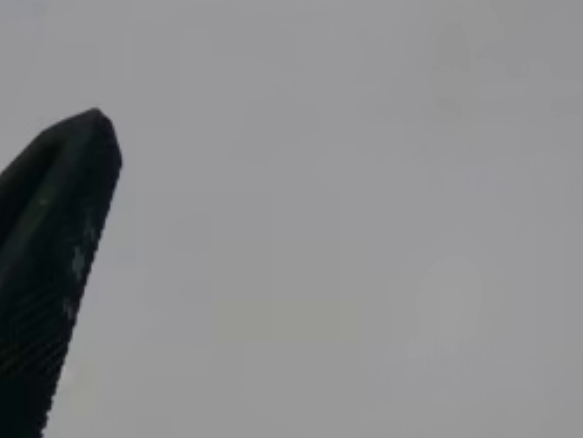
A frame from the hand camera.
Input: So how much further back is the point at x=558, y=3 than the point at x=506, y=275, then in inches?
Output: ~5.2 in
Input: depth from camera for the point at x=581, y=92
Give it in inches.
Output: ~14.3 in
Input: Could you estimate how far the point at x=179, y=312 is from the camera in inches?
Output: ~11.1 in
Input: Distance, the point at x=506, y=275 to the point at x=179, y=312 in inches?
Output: ~4.9 in
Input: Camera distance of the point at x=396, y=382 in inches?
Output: ~10.2 in
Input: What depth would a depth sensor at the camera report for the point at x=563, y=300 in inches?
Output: ~11.0 in
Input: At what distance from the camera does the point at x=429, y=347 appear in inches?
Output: ~10.5 in
